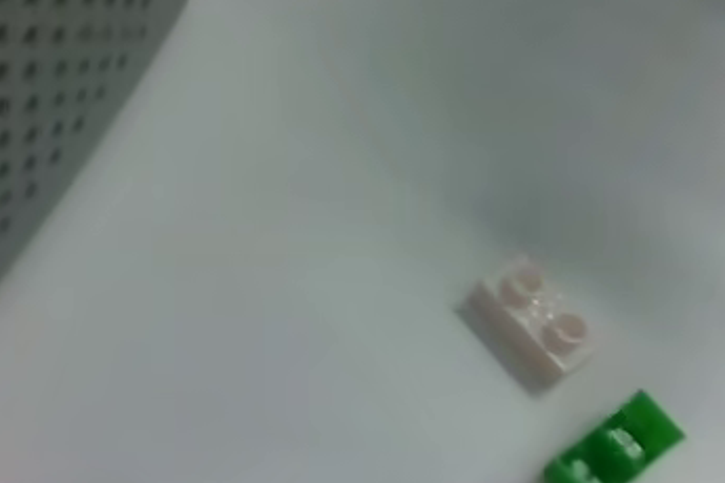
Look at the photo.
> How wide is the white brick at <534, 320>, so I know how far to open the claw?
1.7 cm
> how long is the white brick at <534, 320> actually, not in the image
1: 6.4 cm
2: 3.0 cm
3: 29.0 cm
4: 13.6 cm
2
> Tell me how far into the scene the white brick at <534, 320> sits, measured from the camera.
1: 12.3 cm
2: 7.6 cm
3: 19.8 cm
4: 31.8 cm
4
